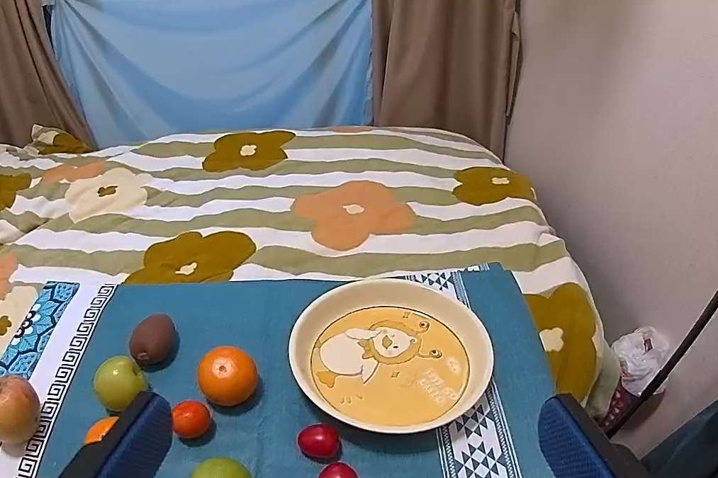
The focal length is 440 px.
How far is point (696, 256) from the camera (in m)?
0.66
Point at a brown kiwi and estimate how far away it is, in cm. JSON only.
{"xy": [152, 340], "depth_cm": 41.7}
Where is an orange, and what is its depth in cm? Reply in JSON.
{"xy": [227, 372], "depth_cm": 37.9}
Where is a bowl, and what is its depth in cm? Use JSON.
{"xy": [393, 357], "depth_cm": 44.3}
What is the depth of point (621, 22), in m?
0.76
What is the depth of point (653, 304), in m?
0.79
